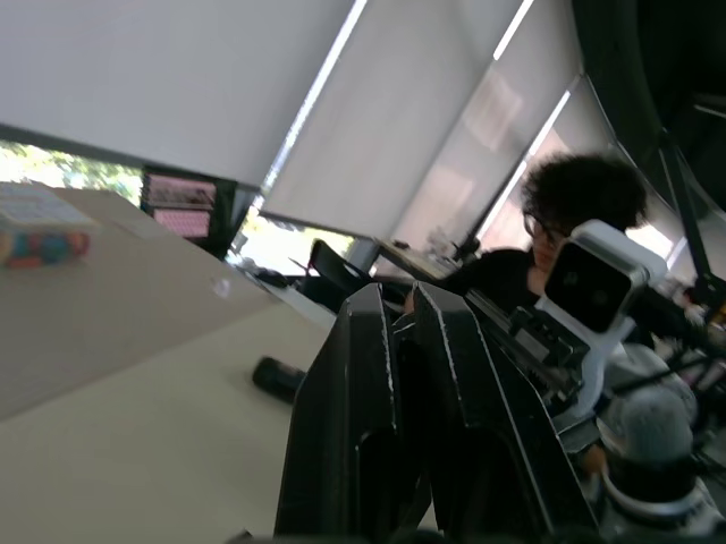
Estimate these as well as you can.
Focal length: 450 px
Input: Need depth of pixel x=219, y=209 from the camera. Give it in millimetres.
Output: 1076 mm
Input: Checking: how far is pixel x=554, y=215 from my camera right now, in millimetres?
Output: 846 mm
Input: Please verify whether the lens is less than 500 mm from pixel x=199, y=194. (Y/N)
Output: N
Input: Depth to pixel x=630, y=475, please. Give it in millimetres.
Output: 307 mm
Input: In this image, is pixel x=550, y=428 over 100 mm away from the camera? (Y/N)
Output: N
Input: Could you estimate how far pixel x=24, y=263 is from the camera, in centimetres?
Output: 45 cm
